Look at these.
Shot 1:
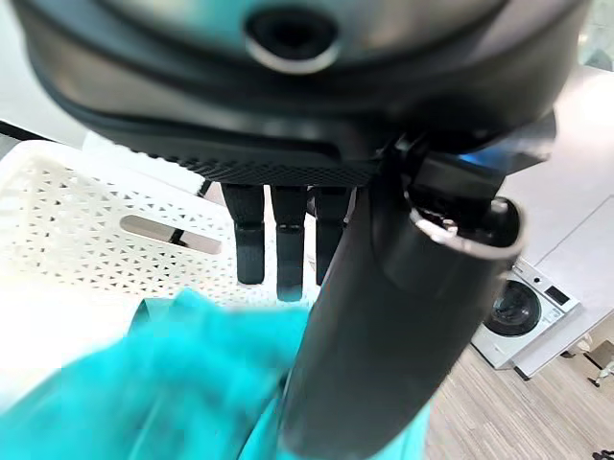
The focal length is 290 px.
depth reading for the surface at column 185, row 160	6.9 cm
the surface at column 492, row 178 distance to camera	6.6 cm
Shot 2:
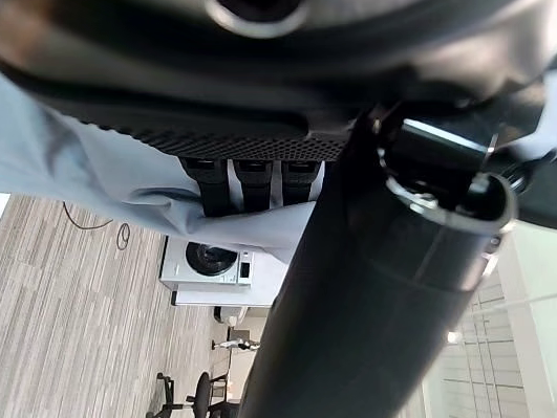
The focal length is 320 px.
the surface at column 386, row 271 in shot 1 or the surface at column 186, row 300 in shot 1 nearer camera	The surface at column 386, row 271 in shot 1
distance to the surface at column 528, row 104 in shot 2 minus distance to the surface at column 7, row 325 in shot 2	-102.5 cm
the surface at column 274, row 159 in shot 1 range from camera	6.6 cm
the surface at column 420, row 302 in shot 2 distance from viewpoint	6.2 cm
